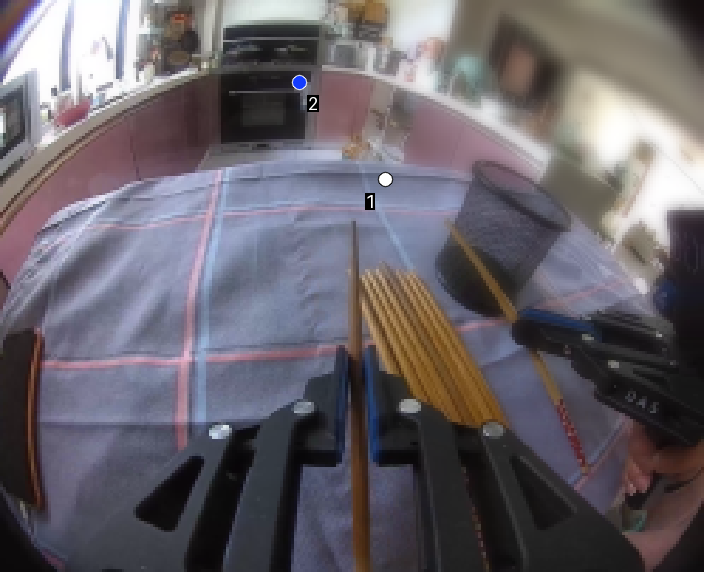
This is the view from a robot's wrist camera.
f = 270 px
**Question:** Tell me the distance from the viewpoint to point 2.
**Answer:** 1686mm or so.

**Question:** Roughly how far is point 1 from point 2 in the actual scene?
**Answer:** It's about 2067mm.

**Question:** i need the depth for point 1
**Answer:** Maybe 315mm.

